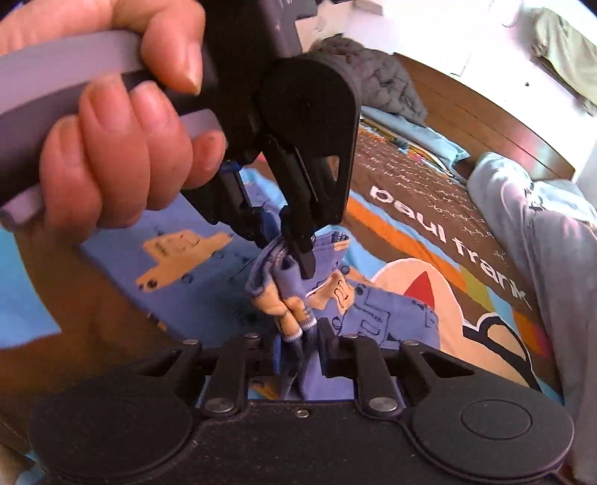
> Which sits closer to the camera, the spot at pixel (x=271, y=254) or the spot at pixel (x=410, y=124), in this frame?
the spot at pixel (x=271, y=254)
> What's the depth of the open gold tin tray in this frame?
There isn't an open gold tin tray in this view.
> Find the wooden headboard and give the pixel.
(x=485, y=123)
